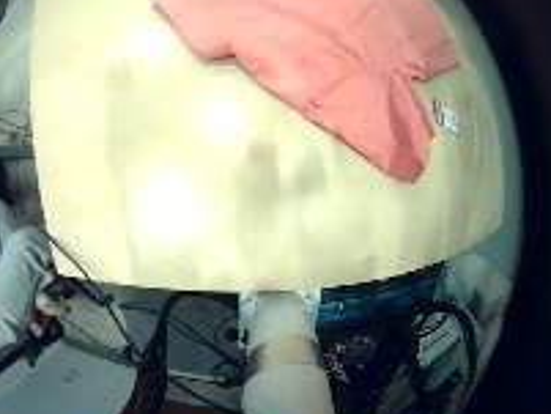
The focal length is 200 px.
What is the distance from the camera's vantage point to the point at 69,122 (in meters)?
0.20

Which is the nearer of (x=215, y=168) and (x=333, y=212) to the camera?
(x=215, y=168)

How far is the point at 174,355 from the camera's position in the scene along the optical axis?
1.642ft

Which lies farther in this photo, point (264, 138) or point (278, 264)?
point (278, 264)

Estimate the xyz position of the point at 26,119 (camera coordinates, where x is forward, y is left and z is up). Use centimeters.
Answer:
(64.3, 171.6, 73.1)

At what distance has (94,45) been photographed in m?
0.18

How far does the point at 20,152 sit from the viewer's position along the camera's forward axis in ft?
1.50

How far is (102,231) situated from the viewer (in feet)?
0.80

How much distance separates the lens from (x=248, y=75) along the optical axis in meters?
0.25

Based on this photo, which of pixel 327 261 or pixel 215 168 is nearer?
pixel 215 168

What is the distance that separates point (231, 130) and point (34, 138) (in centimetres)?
38.1

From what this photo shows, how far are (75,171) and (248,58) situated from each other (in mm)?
316

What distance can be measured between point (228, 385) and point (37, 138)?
2.691 feet

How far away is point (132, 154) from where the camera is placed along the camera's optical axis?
23.4 centimetres

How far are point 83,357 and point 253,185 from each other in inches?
77.01

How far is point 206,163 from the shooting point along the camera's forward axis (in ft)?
0.84

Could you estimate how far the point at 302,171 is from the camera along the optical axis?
0.28 m

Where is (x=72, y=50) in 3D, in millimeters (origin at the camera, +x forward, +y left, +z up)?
(174, 299, 292)

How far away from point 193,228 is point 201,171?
0.08 metres

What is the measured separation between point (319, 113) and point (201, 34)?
0.562ft

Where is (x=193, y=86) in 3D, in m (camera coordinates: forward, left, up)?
(0.236, 0.092, 0.162)
